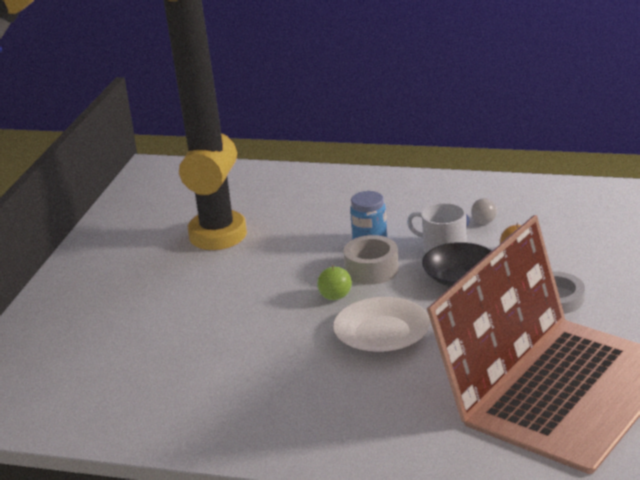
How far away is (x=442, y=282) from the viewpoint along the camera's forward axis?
7.649 ft

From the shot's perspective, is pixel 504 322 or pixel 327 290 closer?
pixel 504 322

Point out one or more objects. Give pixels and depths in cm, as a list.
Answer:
- ball (483,211): 252.3 cm
- bowl (452,261): 242.6 cm

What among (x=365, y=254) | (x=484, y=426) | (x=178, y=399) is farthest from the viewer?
(x=365, y=254)

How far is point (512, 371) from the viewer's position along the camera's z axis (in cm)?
210.2

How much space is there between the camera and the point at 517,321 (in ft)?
6.931

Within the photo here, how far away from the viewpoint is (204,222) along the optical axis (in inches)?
100.36

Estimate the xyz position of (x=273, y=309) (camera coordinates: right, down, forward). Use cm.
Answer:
(-8.6, 12.9, 234.7)

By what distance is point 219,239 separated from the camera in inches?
99.74

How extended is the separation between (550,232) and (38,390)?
1.037 m

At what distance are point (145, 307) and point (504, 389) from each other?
0.719m

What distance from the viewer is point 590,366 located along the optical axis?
2.099 meters

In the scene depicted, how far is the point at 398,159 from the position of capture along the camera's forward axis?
15.706 feet

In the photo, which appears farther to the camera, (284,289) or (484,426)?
(284,289)

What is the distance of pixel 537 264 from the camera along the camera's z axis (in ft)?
7.080

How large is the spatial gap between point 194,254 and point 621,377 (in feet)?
2.974

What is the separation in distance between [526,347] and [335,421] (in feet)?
1.159

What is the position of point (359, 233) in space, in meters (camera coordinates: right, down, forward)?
(0.078, -0.013, 2.486)
